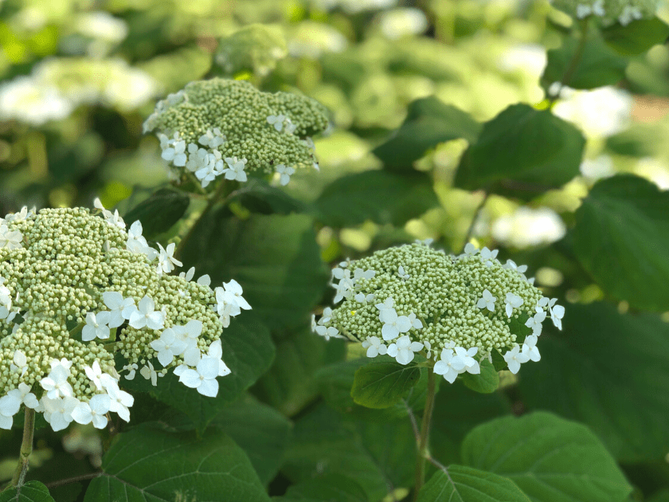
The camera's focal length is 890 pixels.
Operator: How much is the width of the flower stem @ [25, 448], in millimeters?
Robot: 4 mm
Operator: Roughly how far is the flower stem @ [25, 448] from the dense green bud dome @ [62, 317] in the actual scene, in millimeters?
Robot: 53 mm
